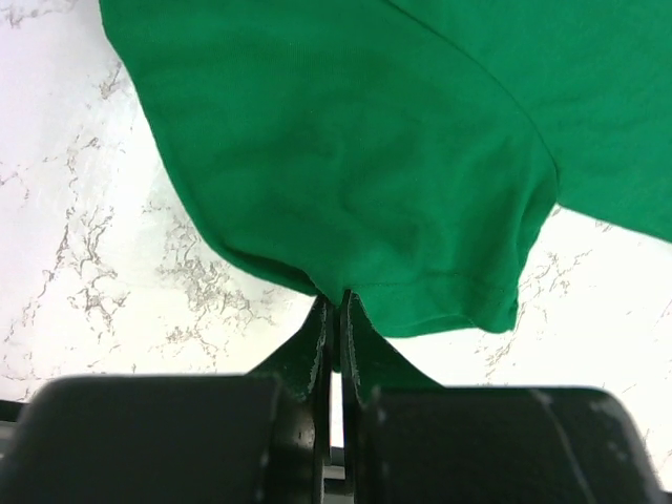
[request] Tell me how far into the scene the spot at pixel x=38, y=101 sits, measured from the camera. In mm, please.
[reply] 140
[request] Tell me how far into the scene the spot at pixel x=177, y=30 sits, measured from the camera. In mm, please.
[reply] 137
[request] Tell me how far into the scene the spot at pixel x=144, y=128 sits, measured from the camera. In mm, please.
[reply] 150
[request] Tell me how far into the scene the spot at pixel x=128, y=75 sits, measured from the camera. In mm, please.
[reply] 143
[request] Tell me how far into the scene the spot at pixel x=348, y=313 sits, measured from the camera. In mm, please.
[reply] 121
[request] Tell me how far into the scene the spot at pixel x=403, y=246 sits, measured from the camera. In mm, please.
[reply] 183
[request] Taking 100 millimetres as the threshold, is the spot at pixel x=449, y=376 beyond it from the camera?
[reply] yes
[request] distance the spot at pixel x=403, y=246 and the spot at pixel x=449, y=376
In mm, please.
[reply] 90
